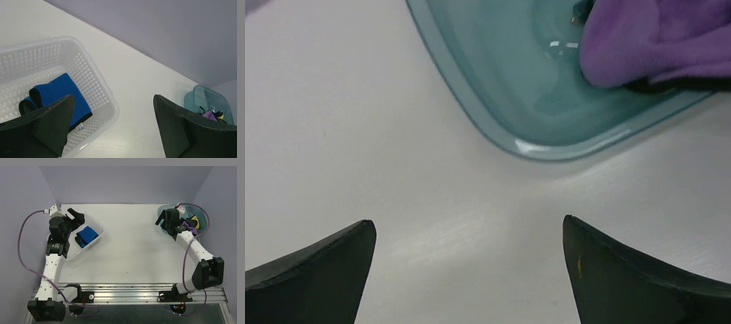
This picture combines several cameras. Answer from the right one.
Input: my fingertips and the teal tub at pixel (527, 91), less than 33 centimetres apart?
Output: Yes.
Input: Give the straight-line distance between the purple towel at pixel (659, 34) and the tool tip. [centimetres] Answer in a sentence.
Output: Measured at the fingertips, my distance to the purple towel at pixel (659, 34) is 21.5 centimetres.
